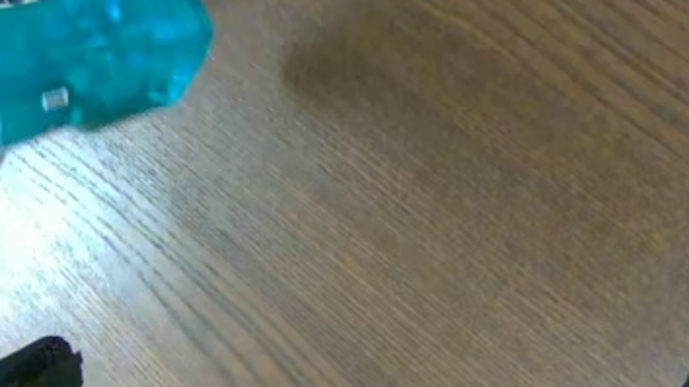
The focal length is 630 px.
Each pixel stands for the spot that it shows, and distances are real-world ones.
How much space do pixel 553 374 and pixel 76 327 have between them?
0.672ft

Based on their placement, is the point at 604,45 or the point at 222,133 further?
the point at 222,133

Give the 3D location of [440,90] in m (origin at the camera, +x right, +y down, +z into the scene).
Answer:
(0.033, -0.036, 0.214)

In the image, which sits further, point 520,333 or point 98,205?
point 98,205

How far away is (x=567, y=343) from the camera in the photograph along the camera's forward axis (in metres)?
0.202

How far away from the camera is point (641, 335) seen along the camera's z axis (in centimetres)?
19.2

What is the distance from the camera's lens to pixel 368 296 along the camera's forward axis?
9.05 inches

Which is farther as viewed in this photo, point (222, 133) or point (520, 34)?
point (222, 133)

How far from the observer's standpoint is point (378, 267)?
228 millimetres

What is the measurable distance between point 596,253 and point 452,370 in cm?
6.3

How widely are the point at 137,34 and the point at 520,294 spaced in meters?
0.145

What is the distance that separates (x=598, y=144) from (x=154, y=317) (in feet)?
0.620

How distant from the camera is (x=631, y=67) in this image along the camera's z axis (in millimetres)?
188

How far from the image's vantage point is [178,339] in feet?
0.878

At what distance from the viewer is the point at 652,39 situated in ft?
0.605

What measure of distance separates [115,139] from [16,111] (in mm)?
101

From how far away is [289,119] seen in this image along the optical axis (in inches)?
9.45

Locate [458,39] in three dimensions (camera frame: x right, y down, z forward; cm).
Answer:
(3.9, -5.2, 21.0)

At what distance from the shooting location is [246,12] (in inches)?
9.66

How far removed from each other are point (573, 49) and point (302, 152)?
103mm

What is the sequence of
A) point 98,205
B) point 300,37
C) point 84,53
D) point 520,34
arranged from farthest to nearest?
point 98,205 → point 300,37 → point 520,34 → point 84,53

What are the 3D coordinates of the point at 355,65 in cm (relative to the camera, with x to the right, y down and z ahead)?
(0.4, -4.7, 22.7)

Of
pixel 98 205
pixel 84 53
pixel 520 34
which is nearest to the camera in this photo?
pixel 84 53
